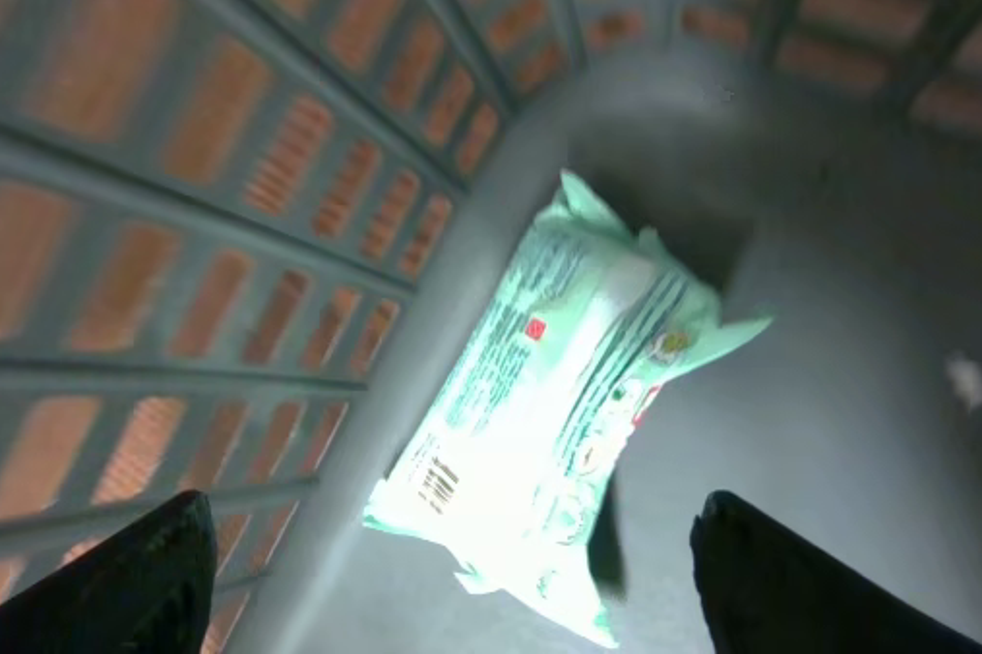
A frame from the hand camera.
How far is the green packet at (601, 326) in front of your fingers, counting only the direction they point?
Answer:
3.3 inches.
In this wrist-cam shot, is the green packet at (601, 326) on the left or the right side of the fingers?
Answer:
Right.
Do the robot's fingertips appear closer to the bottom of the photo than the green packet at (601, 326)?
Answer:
Yes.
